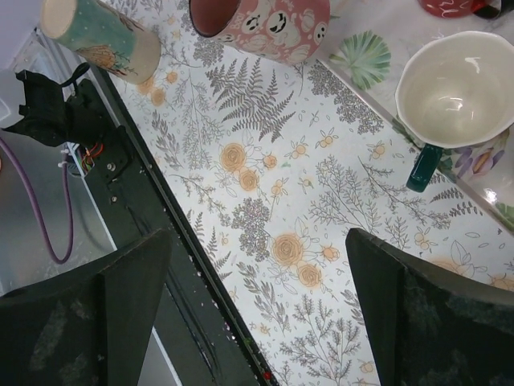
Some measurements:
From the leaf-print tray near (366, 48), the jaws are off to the left as seen in the photo.
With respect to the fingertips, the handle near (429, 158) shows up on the right side of the frame.
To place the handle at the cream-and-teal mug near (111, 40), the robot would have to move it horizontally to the left in the image.
